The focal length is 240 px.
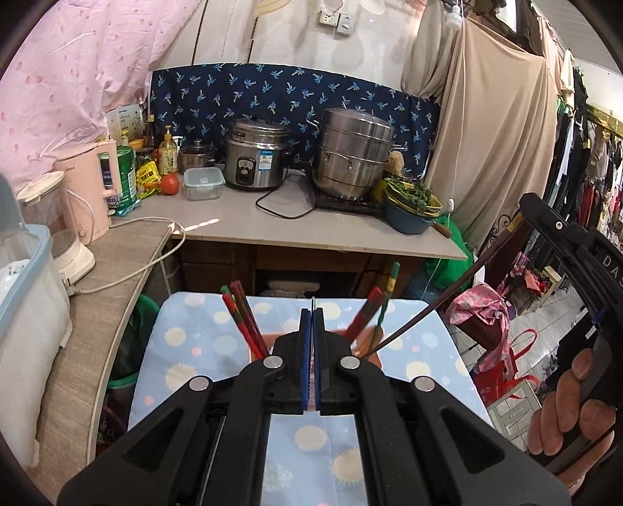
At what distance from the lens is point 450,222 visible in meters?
1.256

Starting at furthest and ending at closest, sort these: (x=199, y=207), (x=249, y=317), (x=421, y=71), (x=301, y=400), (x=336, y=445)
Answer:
(x=421, y=71)
(x=199, y=207)
(x=336, y=445)
(x=249, y=317)
(x=301, y=400)

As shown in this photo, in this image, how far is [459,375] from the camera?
41.2cm

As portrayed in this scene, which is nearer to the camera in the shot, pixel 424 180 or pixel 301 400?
pixel 301 400

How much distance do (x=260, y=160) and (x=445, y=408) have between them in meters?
0.867

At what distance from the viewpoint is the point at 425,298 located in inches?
43.75

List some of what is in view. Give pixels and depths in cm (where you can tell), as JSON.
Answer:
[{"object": "rice cooker", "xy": [255, 155], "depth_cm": 78.5}, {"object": "pink slotted utensil holder", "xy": [274, 338]}, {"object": "thin metal utensil", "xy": [313, 303]}, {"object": "counter", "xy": [311, 230], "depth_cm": 73.6}, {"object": "blue spotted cloth", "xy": [194, 343], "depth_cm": 39.3}]

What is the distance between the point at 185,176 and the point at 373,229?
0.708 meters

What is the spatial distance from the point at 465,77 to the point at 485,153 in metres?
0.435

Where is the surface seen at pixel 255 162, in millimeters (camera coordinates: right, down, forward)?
(-202, -323, 797)

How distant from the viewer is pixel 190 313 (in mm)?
445

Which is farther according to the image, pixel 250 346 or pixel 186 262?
pixel 186 262

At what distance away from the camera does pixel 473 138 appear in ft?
3.031

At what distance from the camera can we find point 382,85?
91.0 cm

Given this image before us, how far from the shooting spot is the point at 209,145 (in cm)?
94.7

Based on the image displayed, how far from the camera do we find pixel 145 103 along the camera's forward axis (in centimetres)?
77.2

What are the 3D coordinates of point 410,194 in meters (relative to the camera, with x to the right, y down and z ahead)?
(0.349, -0.208, 0.784)

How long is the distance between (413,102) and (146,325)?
1.457m
